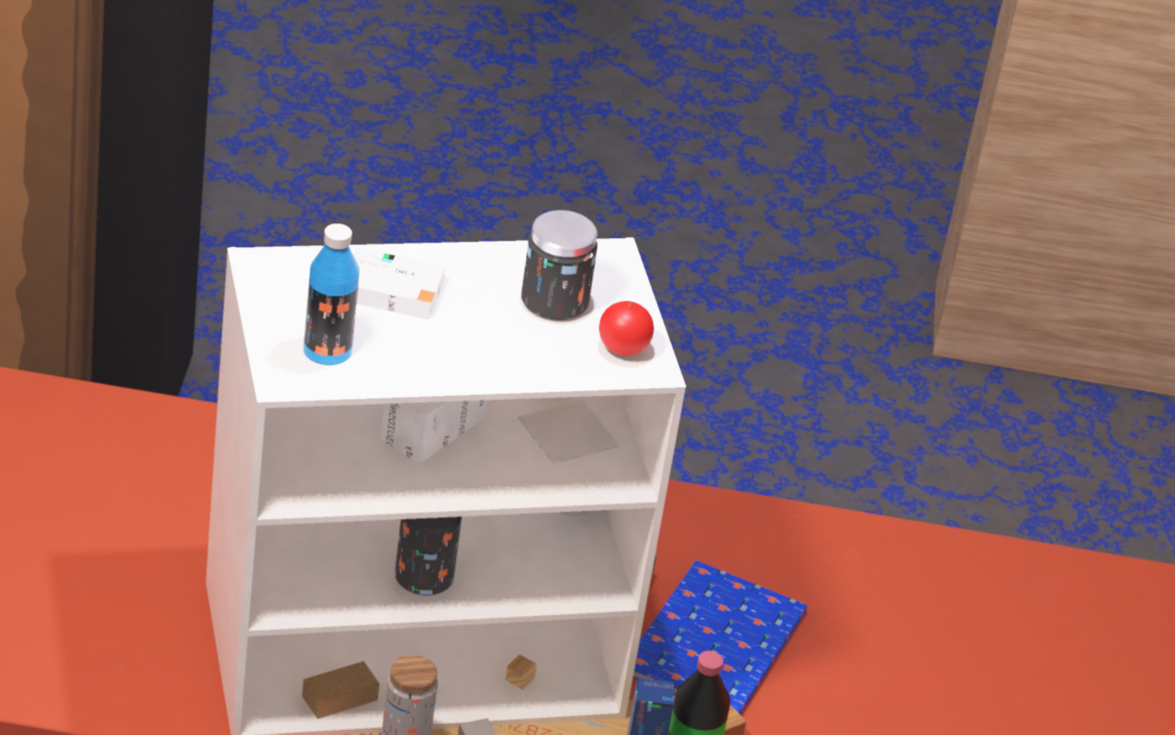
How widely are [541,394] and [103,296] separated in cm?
162.7

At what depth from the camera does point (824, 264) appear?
6066 mm

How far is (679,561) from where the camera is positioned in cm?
438.1

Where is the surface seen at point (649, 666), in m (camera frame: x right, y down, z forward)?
(0.081, 0.388, 4.194)

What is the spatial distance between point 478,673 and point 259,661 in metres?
0.281

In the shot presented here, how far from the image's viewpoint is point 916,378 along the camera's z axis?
5828 millimetres

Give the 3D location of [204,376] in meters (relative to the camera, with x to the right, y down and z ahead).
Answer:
(-0.663, 0.015, 5.586)

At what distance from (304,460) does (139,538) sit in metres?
0.491

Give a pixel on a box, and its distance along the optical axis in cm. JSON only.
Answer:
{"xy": [341, 689], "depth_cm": 405.0}

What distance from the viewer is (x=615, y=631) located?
13.541 ft

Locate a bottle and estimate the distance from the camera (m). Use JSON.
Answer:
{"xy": [701, 700], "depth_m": 3.931}

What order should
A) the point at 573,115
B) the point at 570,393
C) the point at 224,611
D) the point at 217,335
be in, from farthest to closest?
the point at 573,115, the point at 217,335, the point at 224,611, the point at 570,393

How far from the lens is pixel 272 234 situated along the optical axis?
19.444 feet

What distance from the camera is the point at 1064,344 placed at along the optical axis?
19.133ft

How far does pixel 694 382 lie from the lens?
5.738 metres

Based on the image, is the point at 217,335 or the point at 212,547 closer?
the point at 212,547

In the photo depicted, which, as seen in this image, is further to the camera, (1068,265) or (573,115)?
(573,115)

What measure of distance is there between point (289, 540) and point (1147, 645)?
1188mm

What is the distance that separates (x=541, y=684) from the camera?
13.601ft
